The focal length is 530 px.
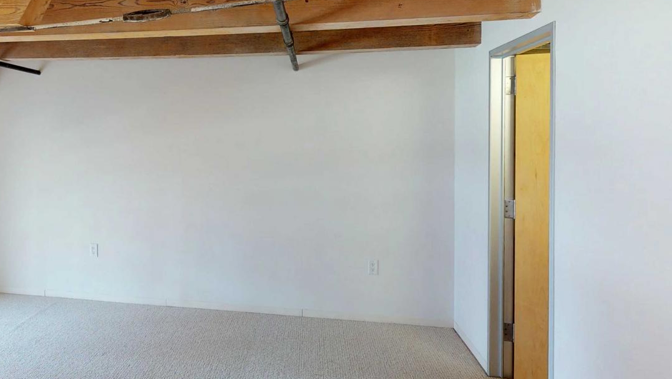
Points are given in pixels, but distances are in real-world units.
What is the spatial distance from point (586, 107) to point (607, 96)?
16 centimetres

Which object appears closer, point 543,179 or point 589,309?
point 589,309

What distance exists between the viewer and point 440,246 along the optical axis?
4.58 metres

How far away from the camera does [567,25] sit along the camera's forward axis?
8.45 ft

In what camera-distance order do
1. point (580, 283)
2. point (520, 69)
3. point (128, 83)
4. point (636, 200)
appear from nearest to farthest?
point (636, 200)
point (580, 283)
point (520, 69)
point (128, 83)

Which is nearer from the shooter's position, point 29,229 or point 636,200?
point 636,200

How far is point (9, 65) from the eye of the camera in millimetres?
3581

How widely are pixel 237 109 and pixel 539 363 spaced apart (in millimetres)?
2694

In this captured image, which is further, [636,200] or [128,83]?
[128,83]

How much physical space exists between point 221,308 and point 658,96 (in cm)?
350

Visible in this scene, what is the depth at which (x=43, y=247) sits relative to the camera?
445 centimetres

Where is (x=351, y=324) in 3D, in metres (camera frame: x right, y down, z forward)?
(0.04, 1.05, 4.51)

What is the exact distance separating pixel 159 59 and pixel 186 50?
614 millimetres

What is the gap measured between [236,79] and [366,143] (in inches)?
46.5

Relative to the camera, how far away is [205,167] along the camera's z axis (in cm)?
443

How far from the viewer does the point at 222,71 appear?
14.2ft

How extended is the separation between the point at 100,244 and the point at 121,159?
2.67 ft

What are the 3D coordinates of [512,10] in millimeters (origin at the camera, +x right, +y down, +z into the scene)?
(789, -879, 2826)

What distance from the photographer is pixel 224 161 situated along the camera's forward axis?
443 cm

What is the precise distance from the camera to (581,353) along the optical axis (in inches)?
103

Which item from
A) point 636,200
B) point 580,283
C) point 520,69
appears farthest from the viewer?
point 520,69

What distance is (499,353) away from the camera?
384 cm

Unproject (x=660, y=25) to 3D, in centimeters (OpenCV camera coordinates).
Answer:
(97, -54, 199)
